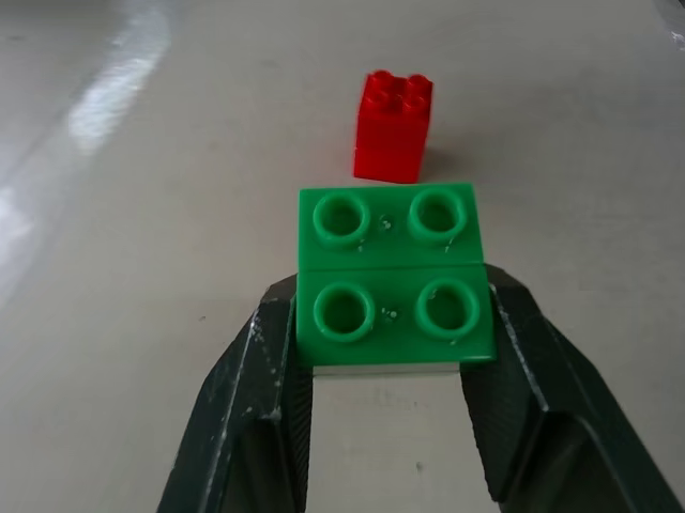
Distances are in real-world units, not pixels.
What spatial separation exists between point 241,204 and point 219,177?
18 mm

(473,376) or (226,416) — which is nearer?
(226,416)

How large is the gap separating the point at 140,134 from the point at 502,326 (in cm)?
18.3

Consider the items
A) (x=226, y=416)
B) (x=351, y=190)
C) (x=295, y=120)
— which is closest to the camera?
(x=226, y=416)

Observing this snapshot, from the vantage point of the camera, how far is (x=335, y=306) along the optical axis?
0.244 feet

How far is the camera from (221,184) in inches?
6.94

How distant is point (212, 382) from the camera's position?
64 millimetres

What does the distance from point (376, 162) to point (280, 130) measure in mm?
47

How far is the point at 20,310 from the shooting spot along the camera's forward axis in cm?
14.4

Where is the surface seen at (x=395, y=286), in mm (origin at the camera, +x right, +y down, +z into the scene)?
(9, 5, 75)

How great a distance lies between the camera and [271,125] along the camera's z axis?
19.6 centimetres

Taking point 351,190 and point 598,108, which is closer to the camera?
point 351,190

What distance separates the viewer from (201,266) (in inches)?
6.05

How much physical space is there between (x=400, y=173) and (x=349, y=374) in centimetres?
12.8

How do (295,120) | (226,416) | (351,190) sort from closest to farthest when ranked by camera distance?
1. (226,416)
2. (351,190)
3. (295,120)

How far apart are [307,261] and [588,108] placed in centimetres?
20.7

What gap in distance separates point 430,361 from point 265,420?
0.094 ft

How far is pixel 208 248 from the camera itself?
158 mm

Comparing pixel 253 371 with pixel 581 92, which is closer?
pixel 253 371

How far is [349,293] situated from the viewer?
7.4 cm

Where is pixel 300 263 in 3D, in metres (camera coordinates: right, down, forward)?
(-0.008, 0.001, 0.076)

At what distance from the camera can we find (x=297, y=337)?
2.85 inches

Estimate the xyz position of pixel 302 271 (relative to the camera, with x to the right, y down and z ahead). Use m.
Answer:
(-0.007, 0.003, 0.076)
